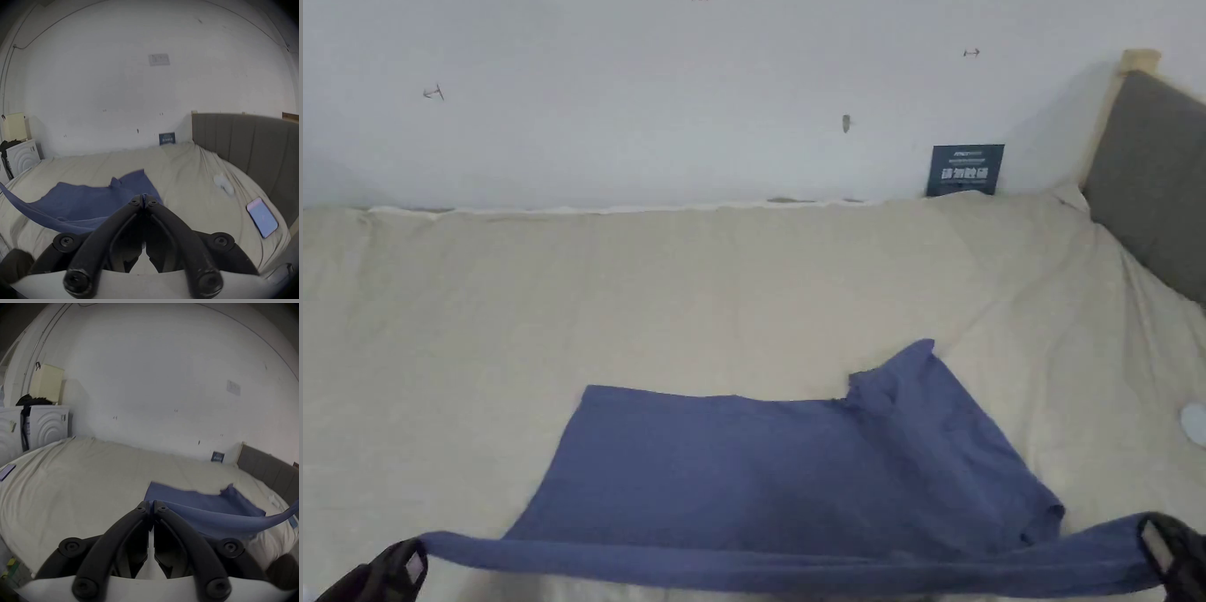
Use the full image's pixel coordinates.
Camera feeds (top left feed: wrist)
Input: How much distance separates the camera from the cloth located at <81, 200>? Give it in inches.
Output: 16.2
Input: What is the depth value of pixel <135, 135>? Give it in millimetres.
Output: 1217
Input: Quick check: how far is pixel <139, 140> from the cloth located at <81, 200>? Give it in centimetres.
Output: 91.0
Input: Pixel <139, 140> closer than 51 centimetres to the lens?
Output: Nope.
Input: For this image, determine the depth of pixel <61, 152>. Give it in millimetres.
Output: 1247
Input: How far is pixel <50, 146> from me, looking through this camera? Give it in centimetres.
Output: 121.8
